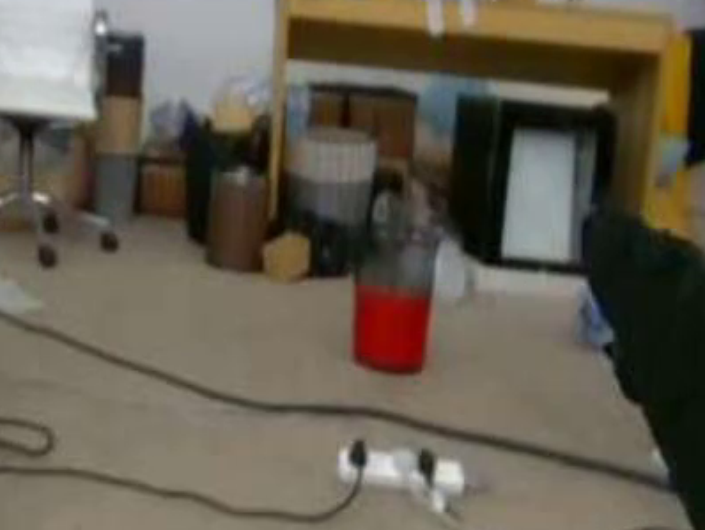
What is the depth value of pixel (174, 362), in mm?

2023 mm

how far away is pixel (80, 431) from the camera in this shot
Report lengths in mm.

1592 mm

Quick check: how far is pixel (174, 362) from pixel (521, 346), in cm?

101.7 cm

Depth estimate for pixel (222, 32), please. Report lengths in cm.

386.3 cm

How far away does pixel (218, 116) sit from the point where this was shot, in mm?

3129 mm

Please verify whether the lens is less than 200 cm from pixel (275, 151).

no

